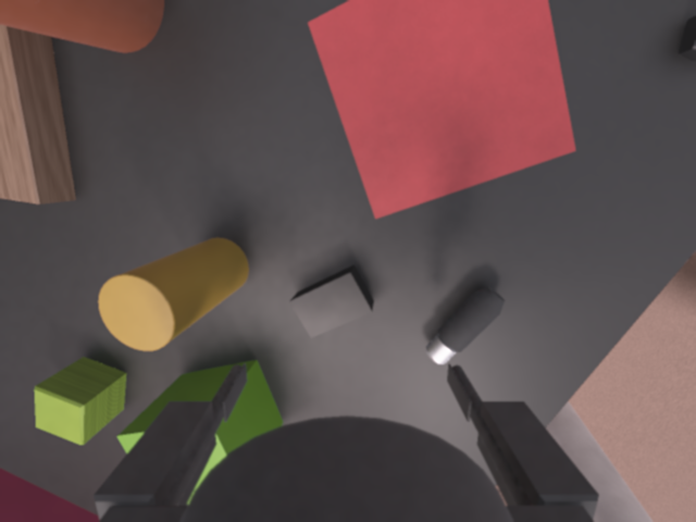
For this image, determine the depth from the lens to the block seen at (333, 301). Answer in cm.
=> ~17.4 centimetres
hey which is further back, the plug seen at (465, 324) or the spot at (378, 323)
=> the spot at (378, 323)
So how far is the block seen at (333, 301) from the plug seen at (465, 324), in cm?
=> ~7.1 centimetres
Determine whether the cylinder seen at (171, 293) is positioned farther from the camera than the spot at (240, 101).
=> no
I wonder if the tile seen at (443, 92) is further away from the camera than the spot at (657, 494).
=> no
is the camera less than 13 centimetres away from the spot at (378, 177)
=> no
